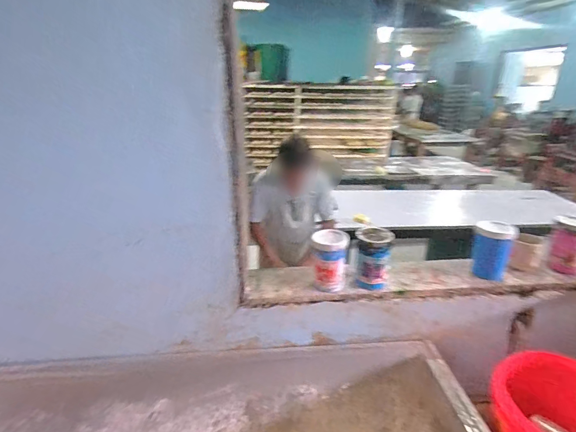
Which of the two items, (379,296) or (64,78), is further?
(379,296)

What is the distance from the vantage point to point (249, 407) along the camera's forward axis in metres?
0.890

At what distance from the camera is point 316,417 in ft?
2.939

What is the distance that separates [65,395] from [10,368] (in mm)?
153

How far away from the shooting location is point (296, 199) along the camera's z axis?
1979mm

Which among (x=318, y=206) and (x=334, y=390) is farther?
(x=318, y=206)

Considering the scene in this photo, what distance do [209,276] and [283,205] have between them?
46.09 inches

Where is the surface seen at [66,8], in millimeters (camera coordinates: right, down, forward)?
(-243, -227, 378)

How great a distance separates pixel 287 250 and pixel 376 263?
45.30 inches

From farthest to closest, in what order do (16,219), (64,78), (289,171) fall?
(289,171) → (16,219) → (64,78)

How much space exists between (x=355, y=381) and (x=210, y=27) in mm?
902

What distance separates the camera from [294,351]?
0.923m

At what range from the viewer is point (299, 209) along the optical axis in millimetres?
1982

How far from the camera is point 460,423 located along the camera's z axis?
0.727 m

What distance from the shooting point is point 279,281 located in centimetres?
95.7

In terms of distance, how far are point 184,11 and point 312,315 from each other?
738 mm

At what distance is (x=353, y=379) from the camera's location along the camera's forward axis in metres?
0.926

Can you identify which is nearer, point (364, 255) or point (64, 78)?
point (64, 78)

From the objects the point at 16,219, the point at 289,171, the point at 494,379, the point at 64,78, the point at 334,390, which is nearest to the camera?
the point at 64,78

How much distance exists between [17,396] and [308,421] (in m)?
0.736

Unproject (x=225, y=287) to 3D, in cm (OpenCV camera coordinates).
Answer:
(-15.9, 18.2, 87.3)

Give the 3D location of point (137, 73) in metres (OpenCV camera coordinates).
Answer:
(-0.236, -0.224, 0.542)

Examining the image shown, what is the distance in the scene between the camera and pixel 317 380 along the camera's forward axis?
2.988 ft
